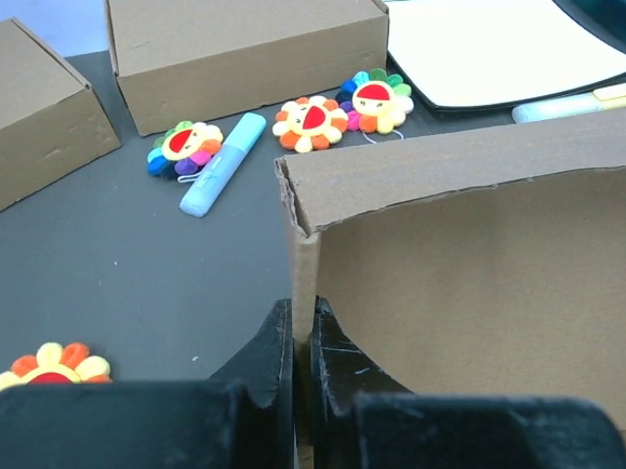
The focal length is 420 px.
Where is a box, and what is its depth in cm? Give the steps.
Pixel: (211, 56)
Edge pixels: (112, 64), (384, 64)
Span in the image = 384 - 112 = 272 px
True span: about 26.0 cm
Distance from the camera = focal length * true span / span in the image = 420 * 26.0 / 272 = 40.1 cm
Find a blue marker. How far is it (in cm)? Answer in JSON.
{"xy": [244, 135], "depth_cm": 37.5}
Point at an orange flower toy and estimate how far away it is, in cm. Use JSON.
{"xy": [56, 364], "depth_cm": 25.6}
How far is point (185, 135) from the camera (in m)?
0.375
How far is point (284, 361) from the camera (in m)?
0.091
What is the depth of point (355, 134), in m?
0.390
